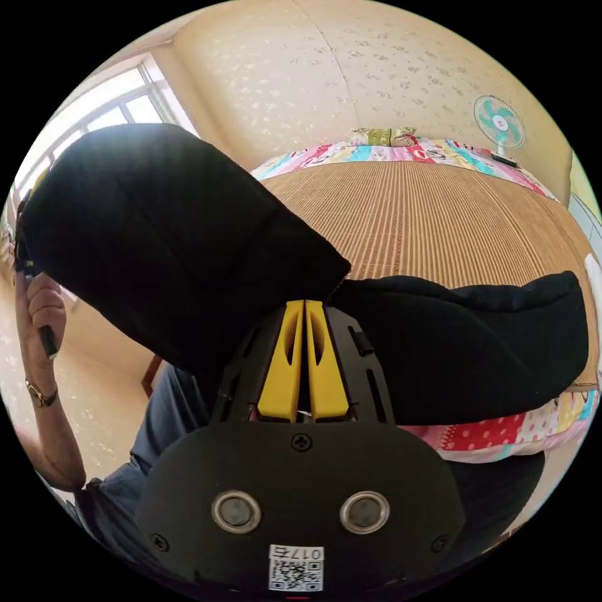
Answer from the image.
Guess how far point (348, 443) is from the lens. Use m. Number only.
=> 0.043
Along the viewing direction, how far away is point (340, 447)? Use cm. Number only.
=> 4.2
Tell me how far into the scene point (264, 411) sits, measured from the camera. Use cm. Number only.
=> 5.9
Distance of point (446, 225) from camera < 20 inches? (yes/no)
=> Yes
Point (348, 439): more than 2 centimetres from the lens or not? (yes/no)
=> Yes
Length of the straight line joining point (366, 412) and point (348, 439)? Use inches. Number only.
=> 0.6
